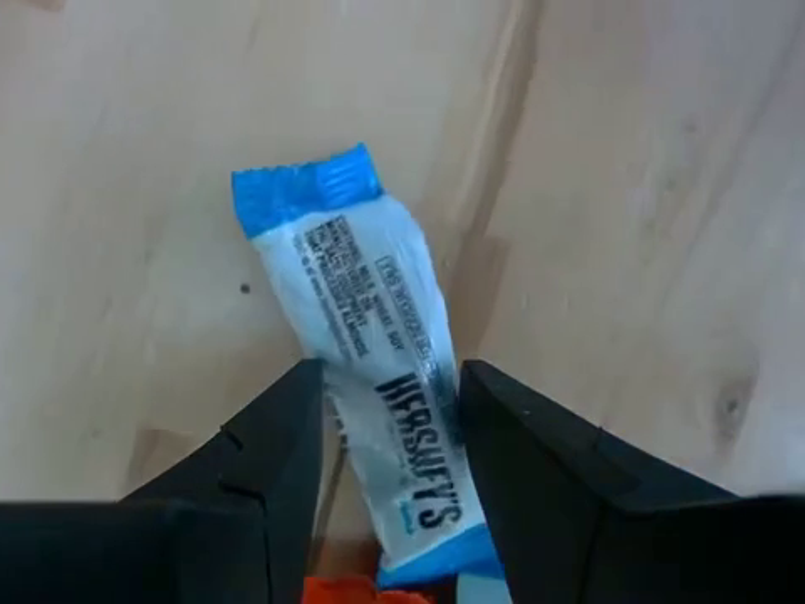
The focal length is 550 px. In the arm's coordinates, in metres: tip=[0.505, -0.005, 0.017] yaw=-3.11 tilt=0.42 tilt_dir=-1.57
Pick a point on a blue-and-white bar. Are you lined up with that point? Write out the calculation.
Blue-and-white bar: pixel (366, 405)
Where the gripper would land: (407, 391)
Error right in the picture ≈ -0.008 m
Error up in the picture ≈ -0.002 m
Picture right, in the arm's axes = (cos(yaw), sin(yaw)) = (cos(-3.11), sin(-3.11)) = (-1.000, -0.032)
Picture up, in the arm's axes = (-sin(yaw), cos(yaw)) = (0.032, -1.000)
Move = error right · picture right + error up · picture up = -0.008 · (-1.000, -0.032) + (-0.002) · (0.032, -1.000) = (0.008, 0.002) m
Target = tip + move = (0.505, -0.005) + (0.008, 0.002) = (0.513, -0.003) m
Distance to move = √(0.008² + 0.002²) = 0.008 m
Lined up (within 0.02 m)? 0.008 < 0.02, so yes
